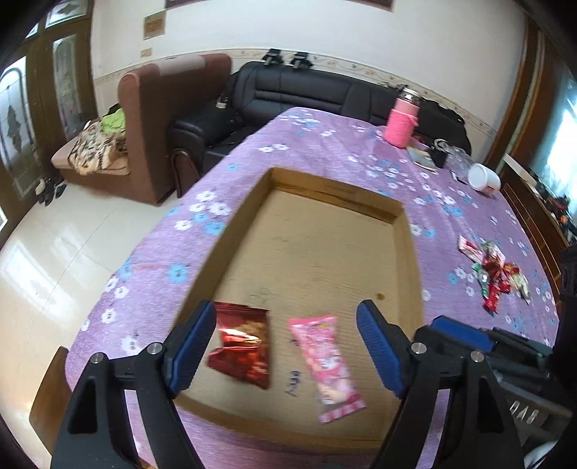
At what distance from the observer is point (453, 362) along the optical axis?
6.1cm

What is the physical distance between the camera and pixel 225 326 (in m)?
0.162

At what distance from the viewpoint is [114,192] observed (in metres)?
1.309

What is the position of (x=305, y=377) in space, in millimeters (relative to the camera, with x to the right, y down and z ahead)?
(16, 115, 164)

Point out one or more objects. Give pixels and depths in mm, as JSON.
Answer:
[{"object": "cardboard tray", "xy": [411, 253], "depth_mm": 249}, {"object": "tablecloth", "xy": [325, 144], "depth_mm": 463}]

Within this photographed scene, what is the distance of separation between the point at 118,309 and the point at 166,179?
4.553 feet

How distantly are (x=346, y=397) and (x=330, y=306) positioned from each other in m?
0.093

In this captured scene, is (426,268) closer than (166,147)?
Yes

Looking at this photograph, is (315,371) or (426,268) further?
(426,268)

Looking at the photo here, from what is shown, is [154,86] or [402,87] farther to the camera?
[402,87]

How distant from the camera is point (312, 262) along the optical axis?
0.811ft

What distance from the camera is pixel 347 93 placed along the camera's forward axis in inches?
47.64

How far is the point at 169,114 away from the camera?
1030 millimetres

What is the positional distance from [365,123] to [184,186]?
1184 mm

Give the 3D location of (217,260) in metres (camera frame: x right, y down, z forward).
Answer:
(-0.067, 0.017, 0.210)

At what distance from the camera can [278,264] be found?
0.786ft

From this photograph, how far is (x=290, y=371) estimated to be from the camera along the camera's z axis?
0.167 m

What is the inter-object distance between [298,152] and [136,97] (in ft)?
3.356
